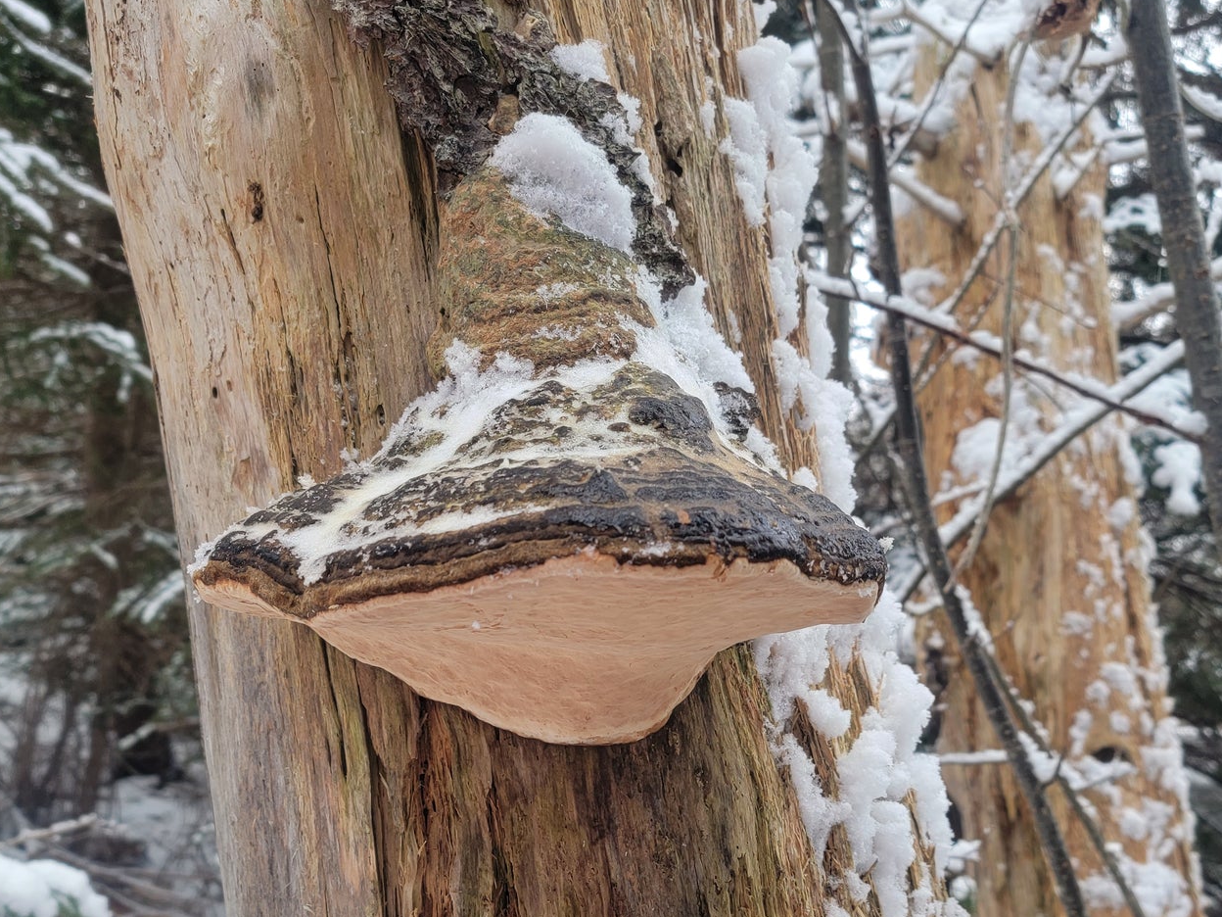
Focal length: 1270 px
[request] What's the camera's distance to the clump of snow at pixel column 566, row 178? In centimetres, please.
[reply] 46.8 cm.
